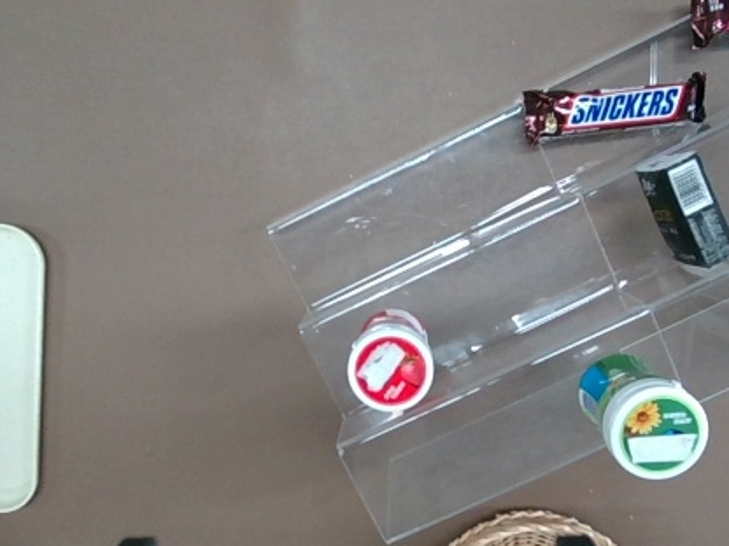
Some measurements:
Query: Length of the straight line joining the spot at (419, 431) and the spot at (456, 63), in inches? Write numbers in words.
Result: Twelve inches
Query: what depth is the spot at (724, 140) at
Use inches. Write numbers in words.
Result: Twenty-two inches
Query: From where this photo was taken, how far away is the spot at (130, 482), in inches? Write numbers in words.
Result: Twenty-five inches
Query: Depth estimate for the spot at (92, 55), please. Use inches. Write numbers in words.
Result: Twenty-three inches
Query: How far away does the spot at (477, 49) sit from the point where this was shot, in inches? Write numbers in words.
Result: Twenty-two inches
